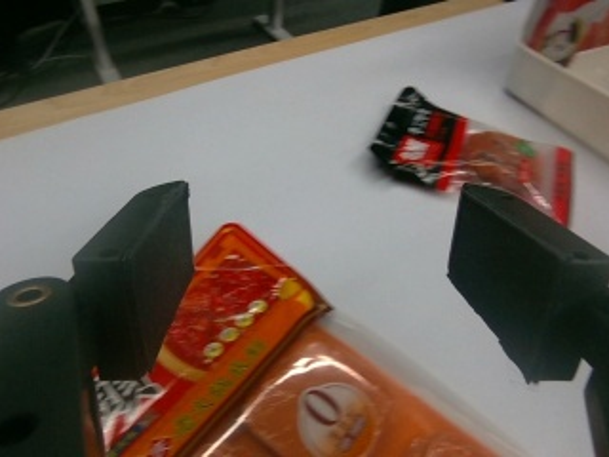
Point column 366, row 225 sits 29.6 cm from the camera.
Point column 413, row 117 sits 37.0 cm from the camera.
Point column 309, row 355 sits 21.3 cm from the camera.
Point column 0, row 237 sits 26.6 cm from the camera.
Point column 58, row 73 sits 158.0 cm from the camera.
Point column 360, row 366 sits 21.8 cm from the camera.
